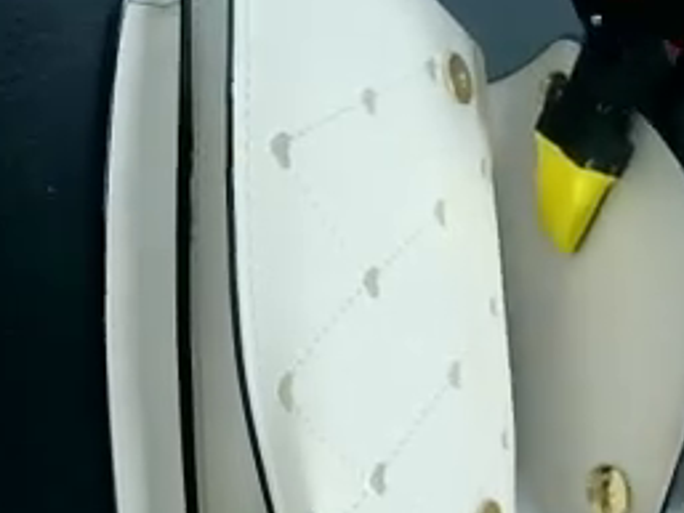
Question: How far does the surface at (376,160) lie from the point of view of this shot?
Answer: 0.144 m

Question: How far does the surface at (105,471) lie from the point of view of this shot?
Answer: 0.125 m

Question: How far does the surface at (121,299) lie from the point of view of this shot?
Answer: 0.138 m

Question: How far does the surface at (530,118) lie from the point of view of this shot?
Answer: 0.217 m

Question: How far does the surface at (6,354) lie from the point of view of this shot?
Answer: 0.116 m

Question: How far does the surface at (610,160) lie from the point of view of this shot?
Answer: 0.173 m

